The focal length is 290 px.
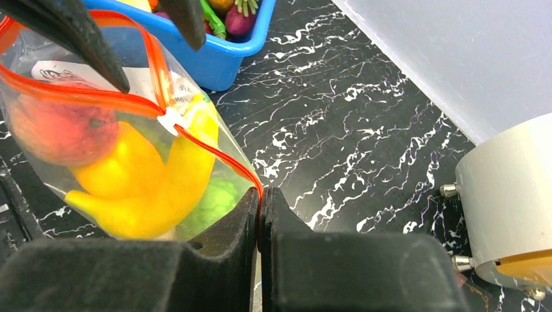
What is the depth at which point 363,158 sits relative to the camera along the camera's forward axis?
1.615ft

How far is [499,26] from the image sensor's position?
50.6 centimetres

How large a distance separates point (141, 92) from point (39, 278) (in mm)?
148

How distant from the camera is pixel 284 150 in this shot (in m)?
0.455

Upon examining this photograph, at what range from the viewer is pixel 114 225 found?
210 millimetres

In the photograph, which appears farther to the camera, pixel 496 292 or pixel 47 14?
pixel 496 292

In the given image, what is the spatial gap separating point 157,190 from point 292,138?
0.306 m

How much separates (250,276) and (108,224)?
16.1cm

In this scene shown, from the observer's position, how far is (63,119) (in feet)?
0.560

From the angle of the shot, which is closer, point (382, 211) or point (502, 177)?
point (502, 177)

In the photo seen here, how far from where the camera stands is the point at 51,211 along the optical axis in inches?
12.81

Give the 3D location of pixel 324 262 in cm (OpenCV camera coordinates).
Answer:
(0.6, 1.2, 3.2)

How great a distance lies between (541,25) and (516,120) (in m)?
0.169

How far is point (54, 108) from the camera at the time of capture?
0.548 feet

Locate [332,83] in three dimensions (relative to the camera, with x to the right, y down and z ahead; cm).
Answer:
(11.1, -14.3, 55.9)

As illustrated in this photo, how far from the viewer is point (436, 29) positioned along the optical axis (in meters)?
0.583

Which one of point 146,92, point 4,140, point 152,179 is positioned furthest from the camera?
point 4,140
